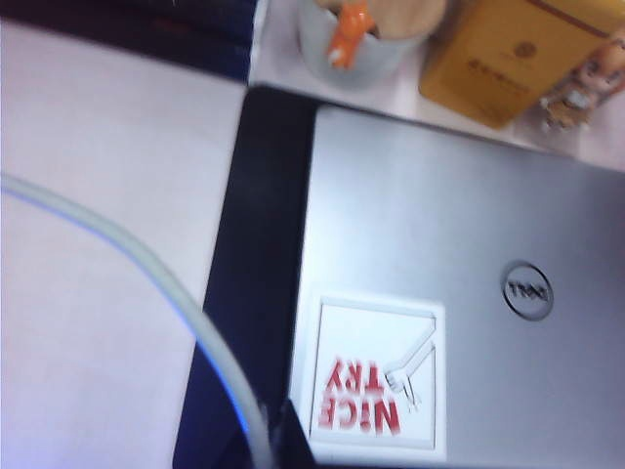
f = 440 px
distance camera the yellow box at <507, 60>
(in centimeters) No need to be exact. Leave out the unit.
32

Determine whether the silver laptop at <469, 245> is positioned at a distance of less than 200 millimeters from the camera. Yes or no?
no

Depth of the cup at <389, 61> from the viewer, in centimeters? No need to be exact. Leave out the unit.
32

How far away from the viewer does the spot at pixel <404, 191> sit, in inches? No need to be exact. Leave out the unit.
12

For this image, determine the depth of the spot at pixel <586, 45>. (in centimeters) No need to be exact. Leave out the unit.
29

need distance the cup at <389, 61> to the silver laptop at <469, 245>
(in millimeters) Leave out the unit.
142

